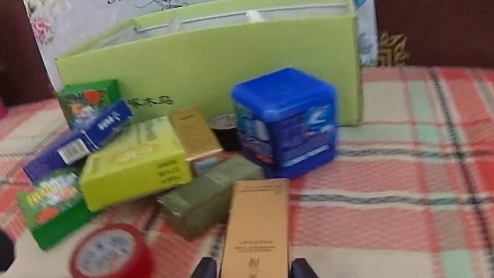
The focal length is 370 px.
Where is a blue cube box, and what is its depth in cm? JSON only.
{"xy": [287, 111], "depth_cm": 21.3}
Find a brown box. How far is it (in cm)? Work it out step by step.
Pixel: (254, 268)
Edge pixels: (223, 254), (287, 253)
Size in pixels = sqrt((287 - 223)^2 + (254 - 253)^2) = 64 px
Physical size ≈ 2.4 cm
Distance from the camera = focal length * physical size / size in pixels = 370 * 2.4 / 64 = 13.9 cm
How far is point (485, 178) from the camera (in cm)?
20.9
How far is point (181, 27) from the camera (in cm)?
41.6
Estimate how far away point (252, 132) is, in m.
0.23
